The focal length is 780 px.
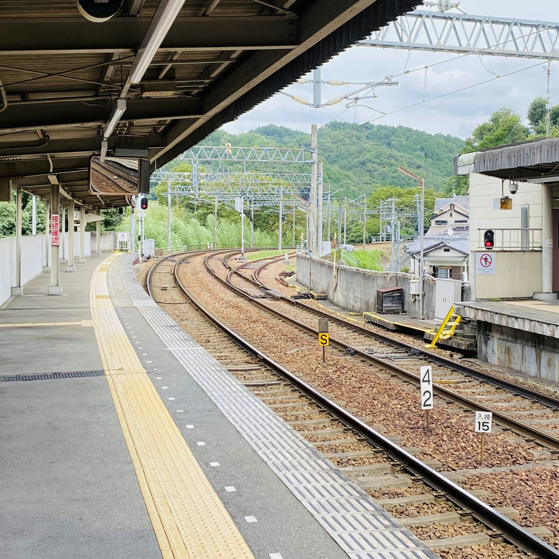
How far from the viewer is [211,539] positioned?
5.38 metres

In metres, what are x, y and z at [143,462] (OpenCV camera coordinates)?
(-1.22, 1.64, 7.16)

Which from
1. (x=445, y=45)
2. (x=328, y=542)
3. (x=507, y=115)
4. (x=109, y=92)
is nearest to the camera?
(x=328, y=542)

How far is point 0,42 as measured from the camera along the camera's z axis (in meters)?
7.08

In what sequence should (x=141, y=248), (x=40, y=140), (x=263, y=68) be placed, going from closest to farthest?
(x=263, y=68) < (x=40, y=140) < (x=141, y=248)

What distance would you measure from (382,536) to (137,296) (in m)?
19.2

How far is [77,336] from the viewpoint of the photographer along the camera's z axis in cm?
1516

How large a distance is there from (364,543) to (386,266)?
53.0m

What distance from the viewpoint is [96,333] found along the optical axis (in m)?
15.7

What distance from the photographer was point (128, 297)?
77.9 ft

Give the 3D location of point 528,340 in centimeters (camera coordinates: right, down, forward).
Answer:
(456, 111, 1421)

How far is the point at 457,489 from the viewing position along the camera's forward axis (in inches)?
265

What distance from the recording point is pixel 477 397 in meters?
11.3

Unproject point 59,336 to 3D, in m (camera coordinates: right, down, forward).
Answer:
(-4.21, 1.07, 15.19)

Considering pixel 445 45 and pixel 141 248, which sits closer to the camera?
pixel 445 45

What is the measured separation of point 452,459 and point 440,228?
1772 inches

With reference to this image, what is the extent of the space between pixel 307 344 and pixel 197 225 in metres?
56.1

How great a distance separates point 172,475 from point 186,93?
254 inches

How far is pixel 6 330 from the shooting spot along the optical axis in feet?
52.1

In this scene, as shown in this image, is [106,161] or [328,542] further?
[106,161]

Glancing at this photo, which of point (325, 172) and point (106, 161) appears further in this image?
point (325, 172)

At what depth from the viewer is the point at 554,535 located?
6.17 meters

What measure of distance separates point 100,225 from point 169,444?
5525 cm
